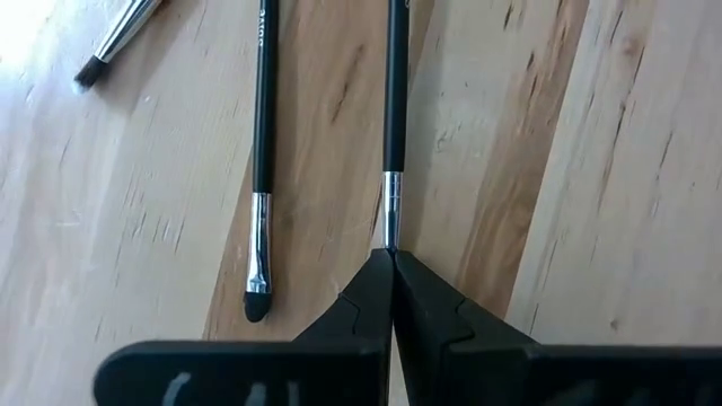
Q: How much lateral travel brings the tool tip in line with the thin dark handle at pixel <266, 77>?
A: left by 0.037 m
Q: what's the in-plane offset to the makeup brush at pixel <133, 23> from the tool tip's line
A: left by 0.077 m / up by 0.069 m
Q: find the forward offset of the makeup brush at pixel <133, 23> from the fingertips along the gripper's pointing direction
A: about 0.020 m
